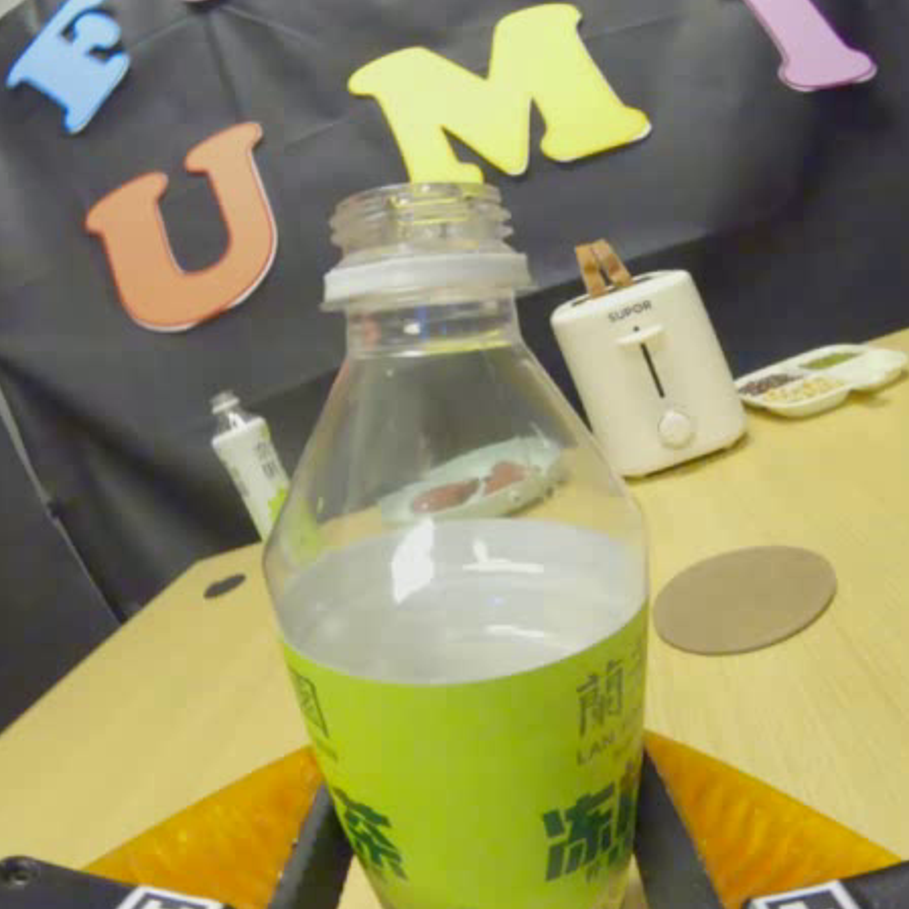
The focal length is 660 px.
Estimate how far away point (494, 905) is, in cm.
8.9
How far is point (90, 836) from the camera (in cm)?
24.4
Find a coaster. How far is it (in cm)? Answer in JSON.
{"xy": [745, 599], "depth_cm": 29.7}
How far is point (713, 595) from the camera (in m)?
0.314
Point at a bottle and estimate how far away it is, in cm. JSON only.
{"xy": [455, 558], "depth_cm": 8.5}
